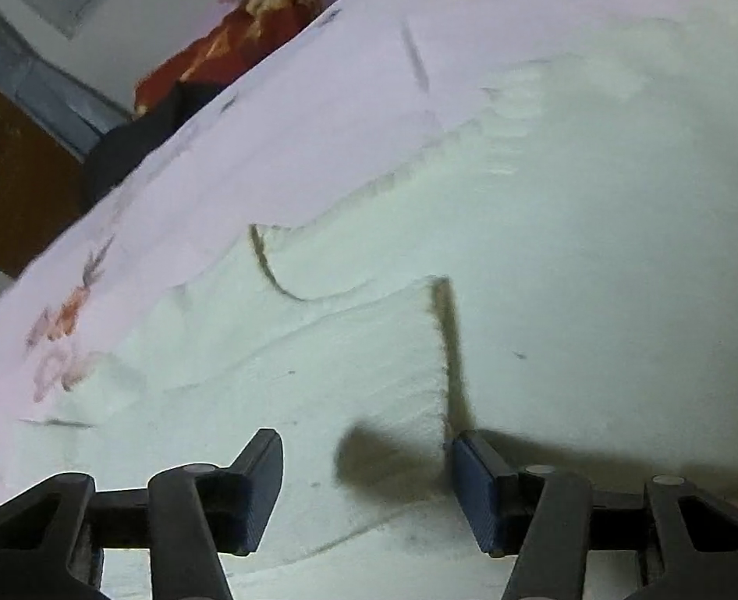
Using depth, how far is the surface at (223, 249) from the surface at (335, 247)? 8.8 centimetres.
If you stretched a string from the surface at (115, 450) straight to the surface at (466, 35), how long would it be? 28.5 centimetres.
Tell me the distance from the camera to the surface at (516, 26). 25.2 centimetres.
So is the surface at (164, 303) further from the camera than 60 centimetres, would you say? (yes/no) No.
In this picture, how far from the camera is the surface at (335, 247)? 25.0 centimetres.
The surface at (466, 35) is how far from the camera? 27.3 centimetres.
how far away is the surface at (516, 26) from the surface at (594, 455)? 20.6 centimetres.
